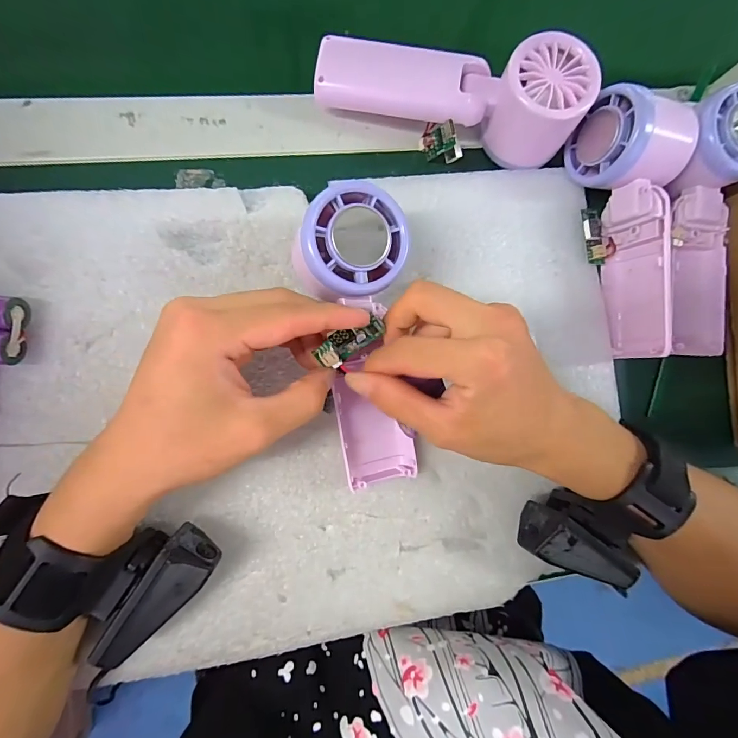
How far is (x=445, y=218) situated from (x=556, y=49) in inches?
4.30

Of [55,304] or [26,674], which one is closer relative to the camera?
[26,674]

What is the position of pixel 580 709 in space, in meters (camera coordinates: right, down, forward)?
(0.093, 0.150, 0.179)

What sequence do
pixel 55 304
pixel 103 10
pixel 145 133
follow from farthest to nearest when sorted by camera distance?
pixel 103 10
pixel 145 133
pixel 55 304

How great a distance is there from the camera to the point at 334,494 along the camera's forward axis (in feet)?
0.82

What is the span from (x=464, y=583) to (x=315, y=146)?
11.79 inches

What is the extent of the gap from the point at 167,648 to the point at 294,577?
8.0 centimetres

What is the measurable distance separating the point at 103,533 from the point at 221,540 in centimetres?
7.4

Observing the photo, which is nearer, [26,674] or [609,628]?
[26,674]

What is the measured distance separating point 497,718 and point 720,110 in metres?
0.36

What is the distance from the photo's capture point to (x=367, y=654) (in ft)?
0.79

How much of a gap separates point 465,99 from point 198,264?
0.628ft

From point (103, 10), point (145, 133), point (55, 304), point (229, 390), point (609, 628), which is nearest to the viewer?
point (229, 390)

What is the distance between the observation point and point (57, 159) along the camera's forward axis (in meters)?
0.25

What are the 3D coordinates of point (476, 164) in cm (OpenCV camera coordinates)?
(7.4, -14.2, 28.3)

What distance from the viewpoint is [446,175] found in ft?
0.89

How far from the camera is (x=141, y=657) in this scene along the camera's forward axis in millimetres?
231

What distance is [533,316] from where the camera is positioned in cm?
27.3

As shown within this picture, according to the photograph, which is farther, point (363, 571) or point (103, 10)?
point (103, 10)

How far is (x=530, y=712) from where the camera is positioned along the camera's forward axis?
18.2 cm

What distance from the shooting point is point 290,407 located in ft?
0.61

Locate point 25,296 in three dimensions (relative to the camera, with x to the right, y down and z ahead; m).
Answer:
(-0.193, -0.041, 0.228)

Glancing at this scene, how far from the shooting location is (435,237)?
269 millimetres
